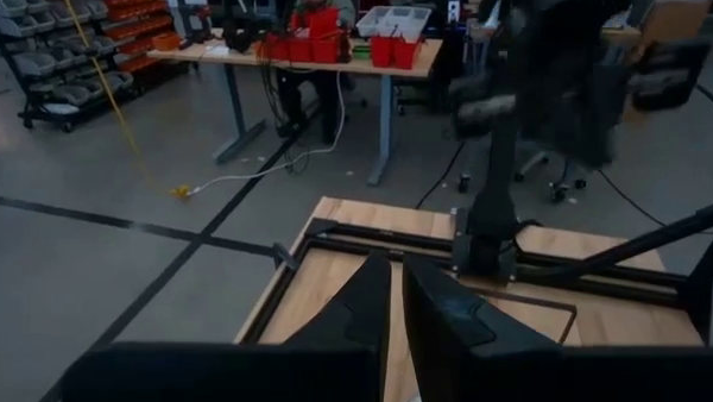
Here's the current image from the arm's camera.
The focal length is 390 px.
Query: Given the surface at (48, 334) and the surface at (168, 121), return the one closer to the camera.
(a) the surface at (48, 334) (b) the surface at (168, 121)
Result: a
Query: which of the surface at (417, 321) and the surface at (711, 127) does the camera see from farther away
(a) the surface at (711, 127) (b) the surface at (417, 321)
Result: a
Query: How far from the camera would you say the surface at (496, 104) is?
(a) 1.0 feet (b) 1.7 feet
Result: a
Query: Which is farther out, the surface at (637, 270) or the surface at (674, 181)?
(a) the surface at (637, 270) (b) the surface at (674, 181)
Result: b
